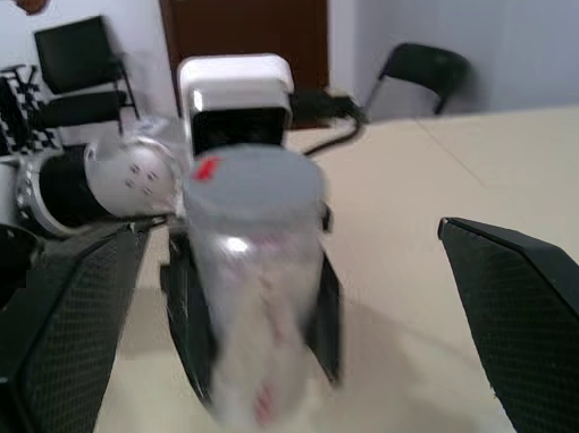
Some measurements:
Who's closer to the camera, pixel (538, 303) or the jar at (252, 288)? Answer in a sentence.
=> Looking at pixel (538, 303) and the jar at (252, 288), what sits nearer the lens is pixel (538, 303).
